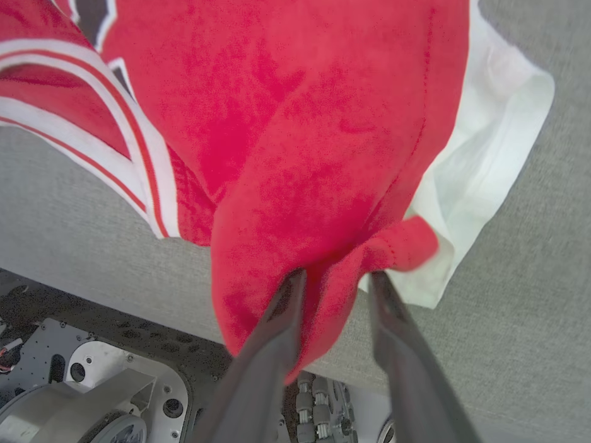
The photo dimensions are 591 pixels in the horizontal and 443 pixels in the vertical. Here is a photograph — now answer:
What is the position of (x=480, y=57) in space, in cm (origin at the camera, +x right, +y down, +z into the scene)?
(7.2, -6.4, 11.2)

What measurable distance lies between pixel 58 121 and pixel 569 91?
232 millimetres

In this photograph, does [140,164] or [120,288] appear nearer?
[140,164]

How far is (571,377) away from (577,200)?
0.09 m

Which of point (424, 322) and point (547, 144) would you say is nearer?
point (547, 144)

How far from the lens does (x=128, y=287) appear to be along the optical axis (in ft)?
0.61

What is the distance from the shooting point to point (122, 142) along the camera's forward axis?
157 millimetres

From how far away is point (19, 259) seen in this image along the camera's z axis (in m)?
0.20

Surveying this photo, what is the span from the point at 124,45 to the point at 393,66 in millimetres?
114

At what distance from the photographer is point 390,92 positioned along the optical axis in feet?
0.36

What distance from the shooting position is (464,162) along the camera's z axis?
118mm

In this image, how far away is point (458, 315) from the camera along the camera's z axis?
139 millimetres

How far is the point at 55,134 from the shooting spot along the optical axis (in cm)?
16.4

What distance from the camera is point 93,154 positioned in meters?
0.16

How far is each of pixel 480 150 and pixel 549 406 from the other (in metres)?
0.14

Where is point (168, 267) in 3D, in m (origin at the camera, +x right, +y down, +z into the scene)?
(-0.068, 0.025, 0.175)

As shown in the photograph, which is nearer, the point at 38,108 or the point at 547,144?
the point at 547,144

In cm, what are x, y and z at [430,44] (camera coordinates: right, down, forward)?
(5.1, -6.7, 11.1)

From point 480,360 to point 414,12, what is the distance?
15.6cm

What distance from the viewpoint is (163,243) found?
172mm

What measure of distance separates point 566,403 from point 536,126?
0.452ft

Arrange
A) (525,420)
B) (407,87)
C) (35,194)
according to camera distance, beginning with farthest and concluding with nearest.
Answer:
(35,194) → (525,420) → (407,87)

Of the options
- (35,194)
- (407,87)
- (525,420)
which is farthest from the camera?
(35,194)
